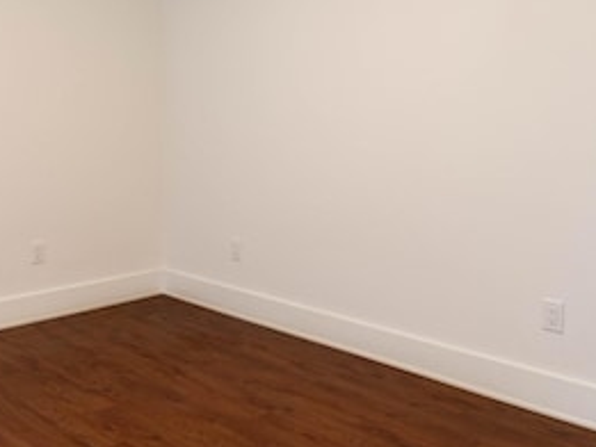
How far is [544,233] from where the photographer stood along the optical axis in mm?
3101

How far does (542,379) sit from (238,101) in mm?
2081

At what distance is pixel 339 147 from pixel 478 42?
0.87 metres

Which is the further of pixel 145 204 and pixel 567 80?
pixel 145 204

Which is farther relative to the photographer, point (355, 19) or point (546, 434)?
point (355, 19)

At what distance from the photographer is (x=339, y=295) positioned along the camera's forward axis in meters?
3.81

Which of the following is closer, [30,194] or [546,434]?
[546,434]

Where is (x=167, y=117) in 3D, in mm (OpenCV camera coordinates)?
(-835, -679, 4573)

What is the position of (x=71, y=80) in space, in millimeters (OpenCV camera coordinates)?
(-1312, -825, 4053)

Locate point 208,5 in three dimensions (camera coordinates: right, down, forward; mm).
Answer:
(-533, -1306, 4244)

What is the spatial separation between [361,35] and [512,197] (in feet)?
3.41

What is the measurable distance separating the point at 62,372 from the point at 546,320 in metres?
2.05

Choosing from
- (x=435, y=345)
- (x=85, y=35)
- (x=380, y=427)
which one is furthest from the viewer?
(x=85, y=35)

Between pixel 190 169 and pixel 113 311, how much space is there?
0.97 meters

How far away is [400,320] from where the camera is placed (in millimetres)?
3590

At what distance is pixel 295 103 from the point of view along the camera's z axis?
12.7 feet

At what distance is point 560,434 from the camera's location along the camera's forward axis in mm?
2967

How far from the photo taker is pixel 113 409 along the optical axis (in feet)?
9.65

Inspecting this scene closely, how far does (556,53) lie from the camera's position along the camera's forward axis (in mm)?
2961

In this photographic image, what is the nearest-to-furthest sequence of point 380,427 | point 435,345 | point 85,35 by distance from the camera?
point 380,427, point 435,345, point 85,35

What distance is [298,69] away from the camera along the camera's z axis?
3.85m

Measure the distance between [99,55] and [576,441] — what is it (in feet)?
10.0

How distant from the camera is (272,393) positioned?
3.20 meters
